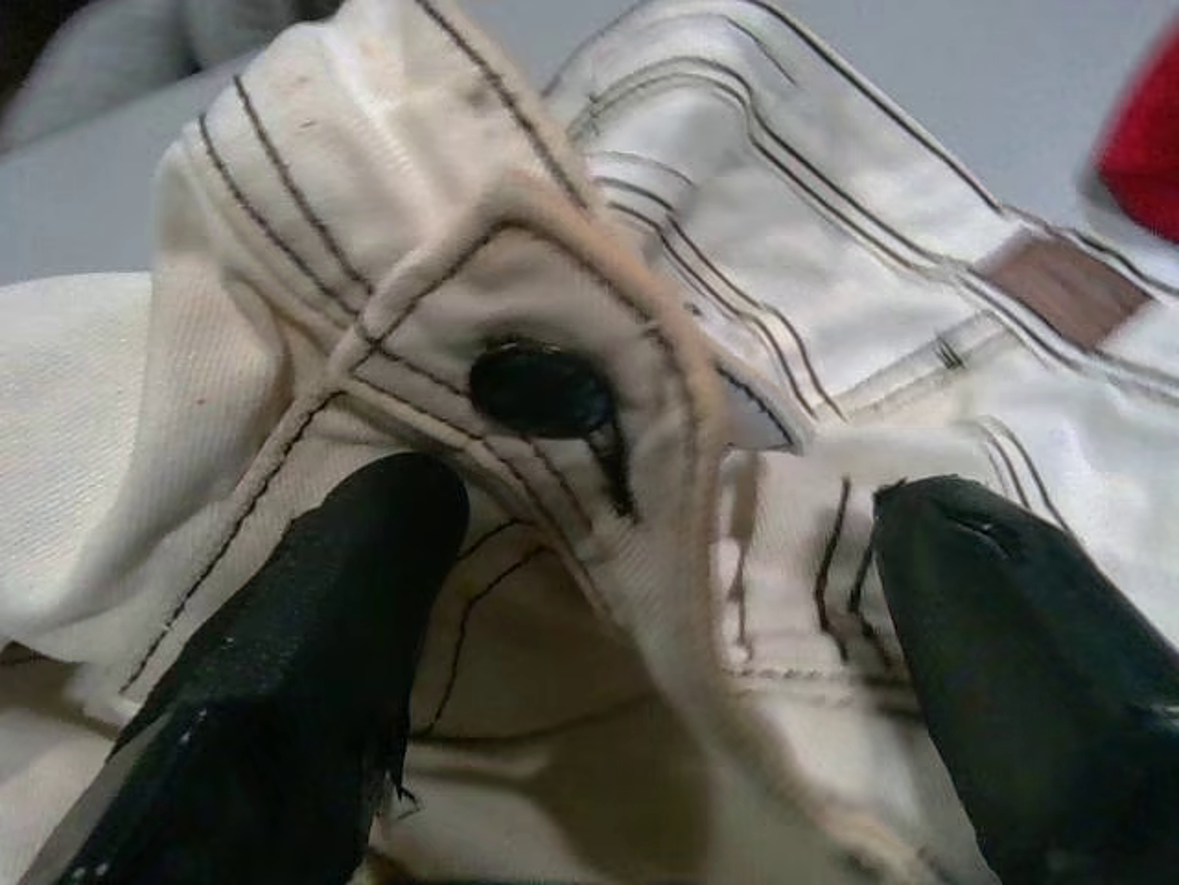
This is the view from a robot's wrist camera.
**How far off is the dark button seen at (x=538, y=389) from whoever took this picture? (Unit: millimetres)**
Close to 79mm.

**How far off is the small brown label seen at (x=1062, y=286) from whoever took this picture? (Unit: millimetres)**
Close to 193mm.

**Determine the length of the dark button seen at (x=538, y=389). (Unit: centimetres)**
I'd guess 1.5cm.

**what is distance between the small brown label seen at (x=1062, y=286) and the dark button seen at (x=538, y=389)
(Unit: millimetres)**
I get 175mm.

